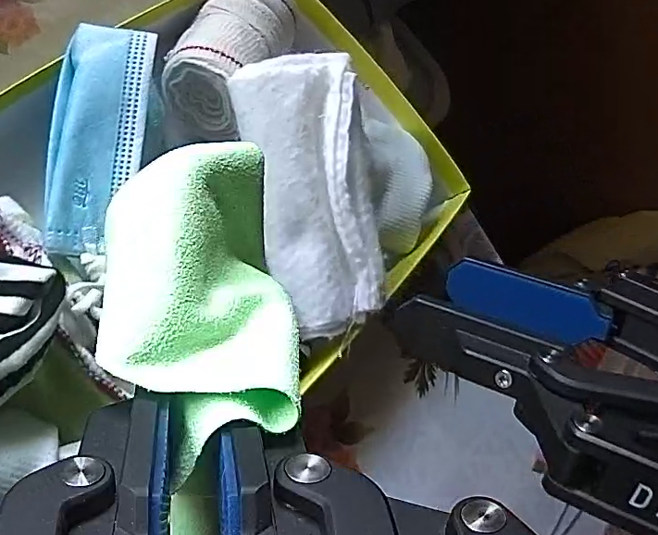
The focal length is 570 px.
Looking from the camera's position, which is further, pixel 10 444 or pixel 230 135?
pixel 230 135

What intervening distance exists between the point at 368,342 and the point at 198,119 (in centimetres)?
12.8

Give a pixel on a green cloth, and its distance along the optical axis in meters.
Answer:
(195,283), 0.108 meters

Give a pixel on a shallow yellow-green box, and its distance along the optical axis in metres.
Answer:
(453,201), 0.274 metres

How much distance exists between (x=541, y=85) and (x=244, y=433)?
36.68 inches

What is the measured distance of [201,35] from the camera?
207mm

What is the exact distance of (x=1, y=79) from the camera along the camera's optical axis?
20.5 centimetres

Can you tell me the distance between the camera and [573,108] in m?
0.874

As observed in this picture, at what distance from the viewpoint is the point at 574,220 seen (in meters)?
1.007

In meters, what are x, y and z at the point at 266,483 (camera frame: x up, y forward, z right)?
(-0.032, 0.080, -0.008)

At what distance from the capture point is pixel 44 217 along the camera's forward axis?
0.173m

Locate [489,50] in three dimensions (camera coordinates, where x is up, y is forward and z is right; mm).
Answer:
(350, 886, 285)

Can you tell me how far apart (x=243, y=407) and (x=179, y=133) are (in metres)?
0.165

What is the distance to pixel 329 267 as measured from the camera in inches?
8.19

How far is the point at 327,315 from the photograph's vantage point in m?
0.210

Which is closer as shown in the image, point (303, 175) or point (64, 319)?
point (64, 319)

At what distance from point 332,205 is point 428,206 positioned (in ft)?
0.285

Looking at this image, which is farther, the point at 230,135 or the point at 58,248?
the point at 230,135

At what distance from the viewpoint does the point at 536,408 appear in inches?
5.21
